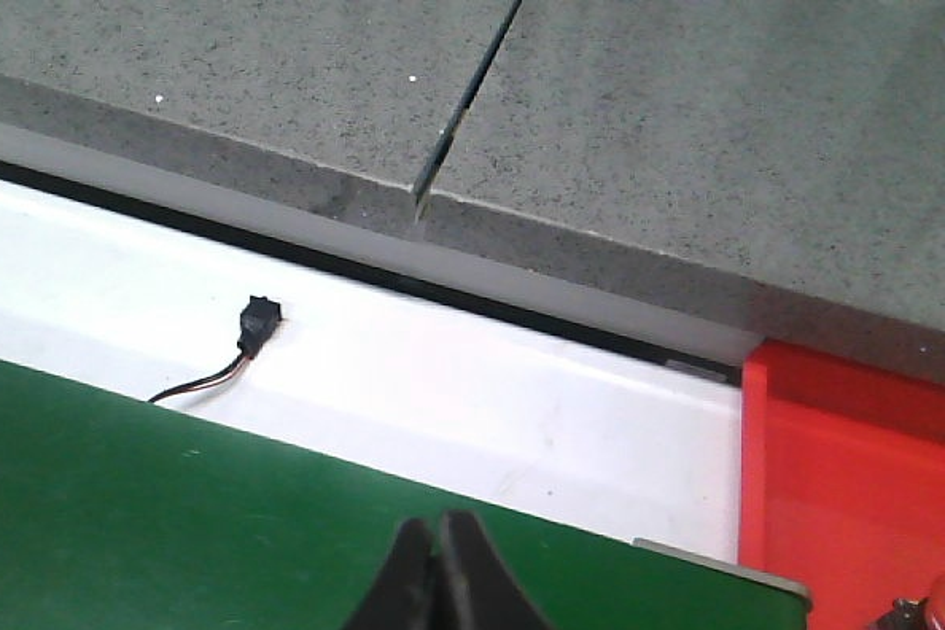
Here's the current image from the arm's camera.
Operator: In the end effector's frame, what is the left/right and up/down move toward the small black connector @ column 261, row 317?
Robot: 11.1 cm to the left, then 7.3 cm down
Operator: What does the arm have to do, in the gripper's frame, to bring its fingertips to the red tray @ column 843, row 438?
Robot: 24.8 cm to the right, then 14.2 cm down, then 34.1 cm forward
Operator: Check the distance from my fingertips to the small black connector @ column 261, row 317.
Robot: 39.1 cm
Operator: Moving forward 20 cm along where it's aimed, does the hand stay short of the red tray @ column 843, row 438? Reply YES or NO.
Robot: YES
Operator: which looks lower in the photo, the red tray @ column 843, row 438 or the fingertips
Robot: the fingertips
